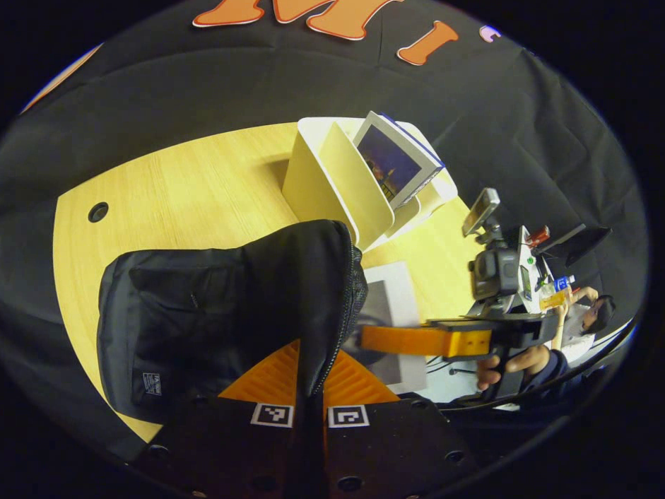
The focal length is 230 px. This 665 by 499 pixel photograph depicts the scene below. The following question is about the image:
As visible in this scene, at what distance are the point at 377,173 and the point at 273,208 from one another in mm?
218

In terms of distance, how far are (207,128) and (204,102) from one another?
96 mm

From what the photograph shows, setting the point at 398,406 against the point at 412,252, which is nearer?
the point at 398,406

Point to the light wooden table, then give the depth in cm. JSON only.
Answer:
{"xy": [189, 189], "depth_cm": 38.8}

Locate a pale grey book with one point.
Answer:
(394, 315)

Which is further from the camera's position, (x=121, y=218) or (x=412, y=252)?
(x=412, y=252)

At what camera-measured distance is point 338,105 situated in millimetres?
588

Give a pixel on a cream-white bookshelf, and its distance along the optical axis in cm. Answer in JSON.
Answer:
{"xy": [331, 189], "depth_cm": 31.6}

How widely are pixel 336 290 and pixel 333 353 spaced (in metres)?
0.038

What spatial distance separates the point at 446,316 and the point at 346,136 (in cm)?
51.7

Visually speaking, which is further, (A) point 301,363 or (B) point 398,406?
(A) point 301,363

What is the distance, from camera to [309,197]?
0.380 metres

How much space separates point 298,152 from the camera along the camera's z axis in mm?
344

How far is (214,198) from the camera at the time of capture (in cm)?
40.3

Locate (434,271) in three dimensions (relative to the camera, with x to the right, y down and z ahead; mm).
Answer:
(270, 62, 548)

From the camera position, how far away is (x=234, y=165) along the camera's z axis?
17.82 inches

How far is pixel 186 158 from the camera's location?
0.411 m

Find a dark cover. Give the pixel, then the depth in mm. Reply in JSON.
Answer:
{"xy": [396, 161], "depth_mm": 346}

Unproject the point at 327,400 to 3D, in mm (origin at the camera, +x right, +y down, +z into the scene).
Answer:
(0, 70, 74)

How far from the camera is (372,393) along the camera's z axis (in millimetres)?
78

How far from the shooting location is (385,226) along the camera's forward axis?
1.265 feet

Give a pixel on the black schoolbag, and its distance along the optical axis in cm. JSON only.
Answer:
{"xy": [225, 315], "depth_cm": 25.9}
